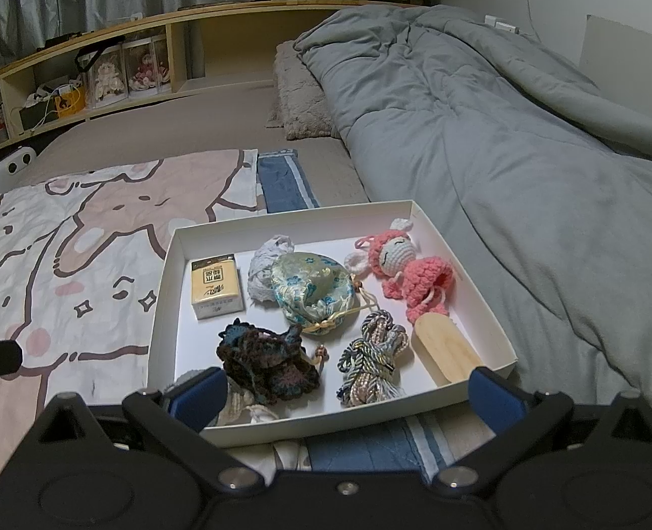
The point at (78, 400) is at a depth of 7 cm.
In terms of distance to the camera, between the point at (379, 434) and the point at (203, 28) the larger belongs to the point at (203, 28).
The distance separating the point at (203, 28) and the point at (301, 410) is roughly 145 cm.
Ranking the point at (380, 294) and the point at (336, 391) by depth, the farther comes out as the point at (380, 294).
The estimated depth of the point at (301, 410) from the camera is 32 cm.
The range from the camera to the point at (157, 78) is 111 cm.
From the point at (336, 391) to the point at (380, 294) it is 15 cm.
